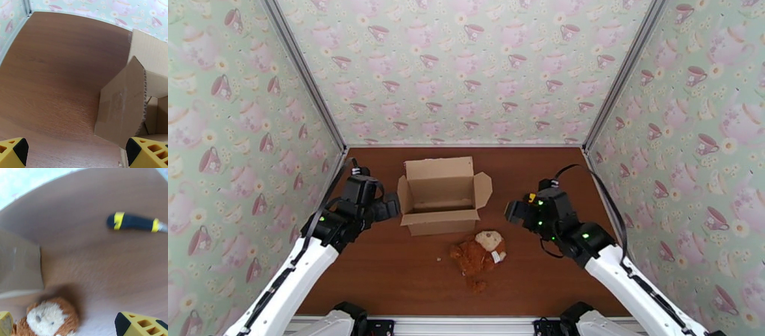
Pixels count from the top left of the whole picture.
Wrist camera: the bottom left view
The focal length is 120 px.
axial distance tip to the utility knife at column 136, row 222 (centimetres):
19.8
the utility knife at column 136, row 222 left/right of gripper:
right
